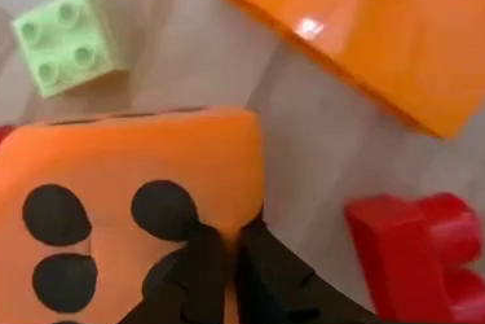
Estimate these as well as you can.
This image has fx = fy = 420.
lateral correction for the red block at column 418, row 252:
right
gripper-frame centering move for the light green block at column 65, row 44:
5.3 centimeters to the left, 4.5 centimeters up
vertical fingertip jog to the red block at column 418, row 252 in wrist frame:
1.8 centimeters down
